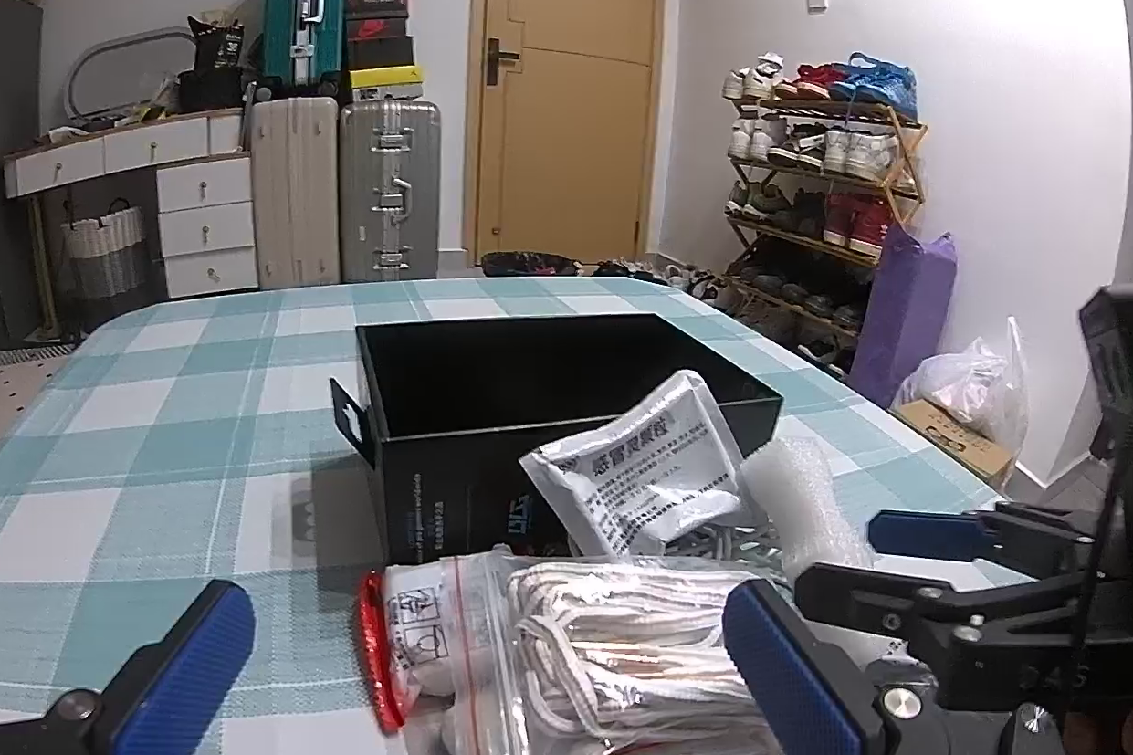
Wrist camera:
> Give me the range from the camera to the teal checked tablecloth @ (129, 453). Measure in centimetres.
Approximately 29.4 cm.
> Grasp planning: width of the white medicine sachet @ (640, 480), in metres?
About 0.049 m, judging by the image.
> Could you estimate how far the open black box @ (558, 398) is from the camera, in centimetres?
I'd estimate 32.7 cm.
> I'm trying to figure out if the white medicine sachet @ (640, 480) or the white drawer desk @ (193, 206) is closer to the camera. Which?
The white medicine sachet is the nearer one.
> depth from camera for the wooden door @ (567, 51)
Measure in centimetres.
213.2 cm or so.
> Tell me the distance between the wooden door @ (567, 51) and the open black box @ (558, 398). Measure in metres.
Close to 2.474 m.
